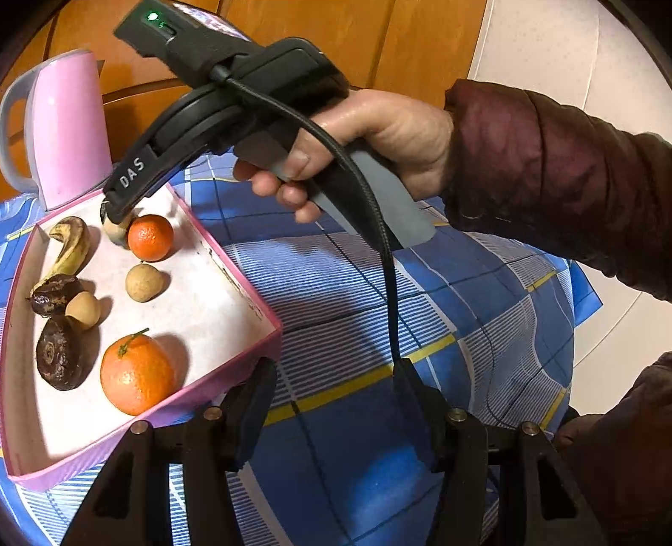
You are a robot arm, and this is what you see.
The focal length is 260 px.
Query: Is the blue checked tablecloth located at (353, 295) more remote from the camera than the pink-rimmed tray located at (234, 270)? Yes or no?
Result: Yes.
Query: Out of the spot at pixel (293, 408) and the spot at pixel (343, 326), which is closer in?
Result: spot at pixel (293, 408)
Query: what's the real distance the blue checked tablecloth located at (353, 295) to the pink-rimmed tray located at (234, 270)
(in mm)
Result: 89
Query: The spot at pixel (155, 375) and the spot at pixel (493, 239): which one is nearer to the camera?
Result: spot at pixel (155, 375)
